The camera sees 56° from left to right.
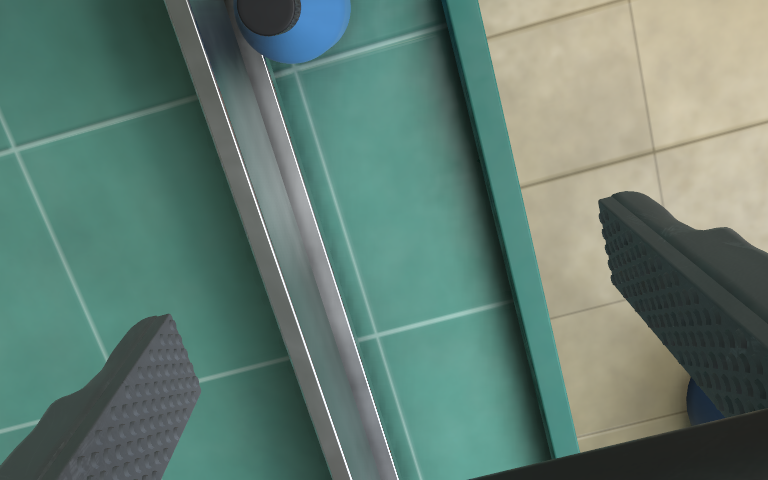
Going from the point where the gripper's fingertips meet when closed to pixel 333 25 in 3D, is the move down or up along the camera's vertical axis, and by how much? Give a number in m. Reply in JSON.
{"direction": "up", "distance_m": 0.139}

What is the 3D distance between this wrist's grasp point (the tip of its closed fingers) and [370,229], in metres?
0.376

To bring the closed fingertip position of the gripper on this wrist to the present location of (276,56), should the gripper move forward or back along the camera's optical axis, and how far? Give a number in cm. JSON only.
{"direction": "forward", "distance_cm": 23.5}

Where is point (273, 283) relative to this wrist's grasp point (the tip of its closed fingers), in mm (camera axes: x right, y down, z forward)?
(-71, 12, 266)

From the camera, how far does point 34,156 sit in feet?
1.778

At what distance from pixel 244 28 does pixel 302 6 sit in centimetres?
4.9

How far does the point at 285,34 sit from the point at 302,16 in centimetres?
1.4

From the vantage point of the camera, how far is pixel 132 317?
58.2cm

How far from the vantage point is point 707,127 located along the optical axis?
141.4cm

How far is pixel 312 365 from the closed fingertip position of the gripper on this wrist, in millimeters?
295

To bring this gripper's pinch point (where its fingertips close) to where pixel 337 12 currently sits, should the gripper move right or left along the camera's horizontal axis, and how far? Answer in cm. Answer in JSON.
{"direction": "left", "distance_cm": 2.9}

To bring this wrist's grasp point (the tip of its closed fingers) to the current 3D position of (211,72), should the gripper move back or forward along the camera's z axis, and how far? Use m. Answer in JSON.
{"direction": "forward", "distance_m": 0.226}

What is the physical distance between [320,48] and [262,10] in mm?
85

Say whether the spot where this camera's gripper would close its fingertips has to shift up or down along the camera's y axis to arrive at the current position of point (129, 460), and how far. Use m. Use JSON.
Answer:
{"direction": "down", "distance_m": 0.029}

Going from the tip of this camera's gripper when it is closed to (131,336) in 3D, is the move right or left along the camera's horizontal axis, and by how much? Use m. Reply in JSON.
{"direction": "left", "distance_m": 0.063}

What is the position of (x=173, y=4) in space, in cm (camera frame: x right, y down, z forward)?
(-11.7, -13.1, 40.0)

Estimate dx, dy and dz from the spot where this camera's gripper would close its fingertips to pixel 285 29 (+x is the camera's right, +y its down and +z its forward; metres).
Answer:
(-0.049, -0.115, 0.158)

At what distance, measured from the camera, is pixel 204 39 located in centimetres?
41.1

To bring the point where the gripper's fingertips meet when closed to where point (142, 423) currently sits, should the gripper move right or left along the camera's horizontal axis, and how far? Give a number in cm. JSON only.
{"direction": "left", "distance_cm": 5.3}

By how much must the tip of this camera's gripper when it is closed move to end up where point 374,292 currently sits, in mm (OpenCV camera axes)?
(-9, 27, 391)
